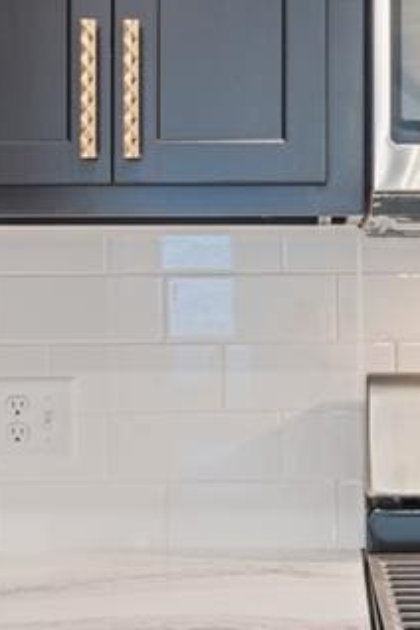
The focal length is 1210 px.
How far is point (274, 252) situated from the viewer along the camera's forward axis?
6.04ft

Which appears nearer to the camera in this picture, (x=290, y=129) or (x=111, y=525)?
(x=290, y=129)

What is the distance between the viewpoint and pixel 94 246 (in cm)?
186

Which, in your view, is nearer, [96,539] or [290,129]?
[290,129]

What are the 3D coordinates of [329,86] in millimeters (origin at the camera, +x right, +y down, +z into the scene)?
(152, -291, 1523)

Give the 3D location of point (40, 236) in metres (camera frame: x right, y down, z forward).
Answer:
(-0.26, -0.12, 1.86)

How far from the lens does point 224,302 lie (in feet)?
6.07

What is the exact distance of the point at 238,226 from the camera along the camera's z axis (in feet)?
5.91

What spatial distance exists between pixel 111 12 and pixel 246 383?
605 millimetres

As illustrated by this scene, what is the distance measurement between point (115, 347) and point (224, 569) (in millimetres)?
388

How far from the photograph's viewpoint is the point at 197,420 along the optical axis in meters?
1.85

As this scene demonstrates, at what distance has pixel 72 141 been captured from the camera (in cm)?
154

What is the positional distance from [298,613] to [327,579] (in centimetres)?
19

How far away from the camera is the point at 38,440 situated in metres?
1.86

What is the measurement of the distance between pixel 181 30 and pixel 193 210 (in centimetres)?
23

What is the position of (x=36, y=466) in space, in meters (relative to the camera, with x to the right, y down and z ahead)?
(-0.26, 0.23, 1.86)

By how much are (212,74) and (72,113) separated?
19 centimetres

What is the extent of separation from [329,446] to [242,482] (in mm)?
144

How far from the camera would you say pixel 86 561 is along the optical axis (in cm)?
177

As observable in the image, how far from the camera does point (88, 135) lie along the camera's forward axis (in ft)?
5.03

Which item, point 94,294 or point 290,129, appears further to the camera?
point 94,294
